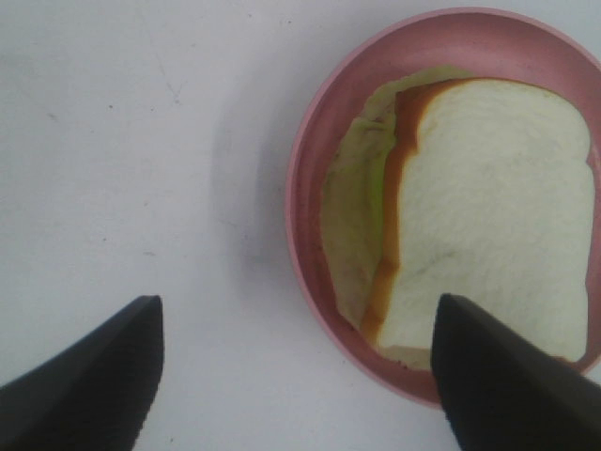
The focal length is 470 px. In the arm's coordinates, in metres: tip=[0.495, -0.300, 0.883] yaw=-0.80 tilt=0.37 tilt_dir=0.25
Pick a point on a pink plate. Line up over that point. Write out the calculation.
Pink plate: pixel (493, 42)
Going straight down, the gripper lands at: (246, 252)
Gap right in the image ≈ 0.133 m
Gap up in the image ≈ 0.117 m
Image right, in the arm's axes = (cos(yaw), sin(yaw)) = (cos(-0.80), sin(-0.80)) = (0.697, -0.717)
Image up, in the arm's axes = (-sin(yaw), cos(yaw)) = (0.717, 0.697)
Move = gap right × image right + gap up × image up = 0.133 × (0.697, -0.717) + 0.117 × (0.717, 0.697) = (0.177, -0.014) m
Target = tip + move = (0.495, -0.300) + (0.177, -0.014) = (0.672, -0.314) m
Distance to move = √(0.177² + (-0.014)²) = 0.178 m
Lined up before moving (within 0.02 m)? 0.178 ≥ 0.02, so no
